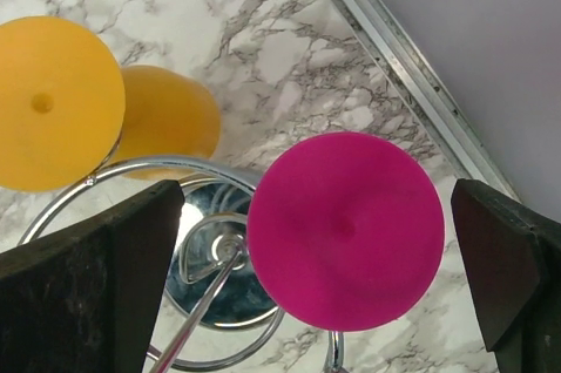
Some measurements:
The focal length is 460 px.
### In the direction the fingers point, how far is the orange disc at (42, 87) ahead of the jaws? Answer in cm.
Around 5.9 cm forward.

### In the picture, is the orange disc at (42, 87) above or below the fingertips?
The orange disc at (42, 87) appears above the fingertips in the picture.

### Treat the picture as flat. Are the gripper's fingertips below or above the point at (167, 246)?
The gripper's fingertips appear above the point at (167, 246) in the picture.

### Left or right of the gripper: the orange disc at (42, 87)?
Pretty sure it's left.

